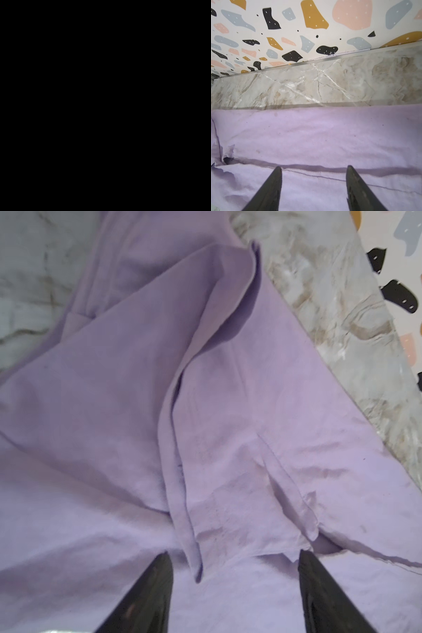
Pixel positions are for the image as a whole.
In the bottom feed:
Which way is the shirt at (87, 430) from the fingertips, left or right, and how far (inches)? Left by 3.1 in.
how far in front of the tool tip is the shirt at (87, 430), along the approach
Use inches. 2.1 in.
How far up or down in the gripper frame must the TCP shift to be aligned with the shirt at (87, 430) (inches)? Up by 1.3 in.
